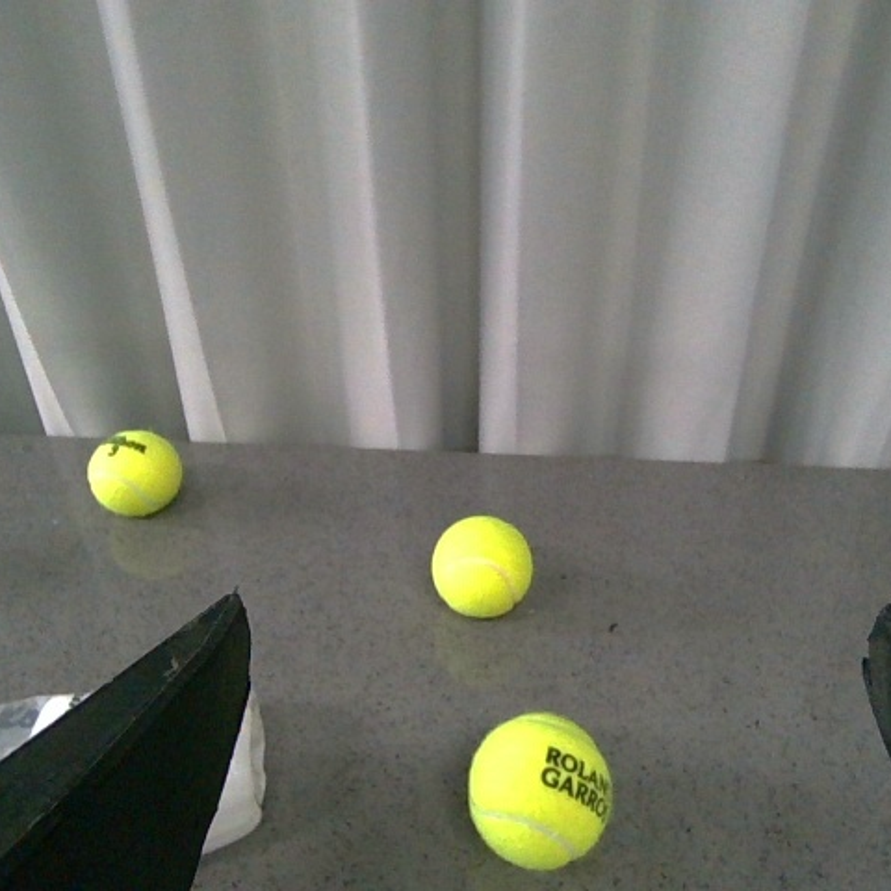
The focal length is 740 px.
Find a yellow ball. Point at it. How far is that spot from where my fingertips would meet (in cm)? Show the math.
Where the fingertips would meet: pixel (543, 620), depth: about 10.0 cm
Yellow ball: pixel (541, 780), depth: about 31.8 cm
Forward = object depth - fingertip depth = 31.8 - 10.0 = 21.8 cm
Right of the fingertips: about 1.6 cm
Down from the fingertips: about 11.8 cm
Distance = sqrt(forward^2 + right^2 + down^2) = sqrt(21.8^2 + 1.6^2 + 11.8^2) = 24.8 cm
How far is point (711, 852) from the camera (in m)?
0.356
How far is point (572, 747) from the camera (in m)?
0.331
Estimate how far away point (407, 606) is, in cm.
51.0
